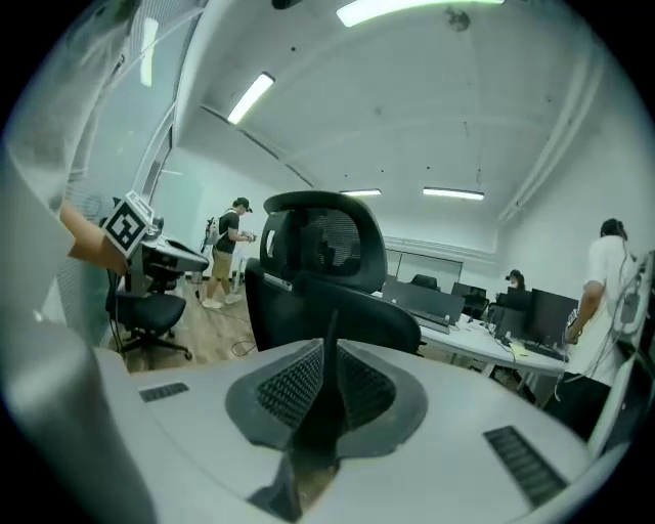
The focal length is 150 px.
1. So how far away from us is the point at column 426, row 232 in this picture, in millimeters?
Roughly 3808 millimeters.
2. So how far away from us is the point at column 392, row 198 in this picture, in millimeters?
Roughly 4325 millimeters.
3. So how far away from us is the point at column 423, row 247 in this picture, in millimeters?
Roughly 3870 millimeters.
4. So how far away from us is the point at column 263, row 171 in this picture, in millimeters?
Roughly 3440 millimeters.
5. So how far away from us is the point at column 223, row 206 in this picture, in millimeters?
Roughly 2879 millimeters.
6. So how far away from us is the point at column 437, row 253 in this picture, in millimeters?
Roughly 3669 millimeters.
